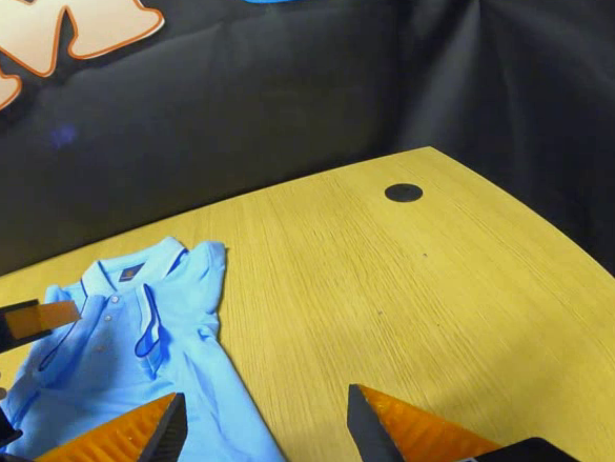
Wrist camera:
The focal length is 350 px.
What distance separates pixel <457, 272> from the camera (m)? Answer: 0.332 m
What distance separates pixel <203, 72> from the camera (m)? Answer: 0.426 m
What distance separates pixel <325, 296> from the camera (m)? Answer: 0.335 m
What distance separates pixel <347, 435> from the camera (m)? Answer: 0.206 m
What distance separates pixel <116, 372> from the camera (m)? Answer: 0.272 m
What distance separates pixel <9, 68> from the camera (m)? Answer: 0.290 m
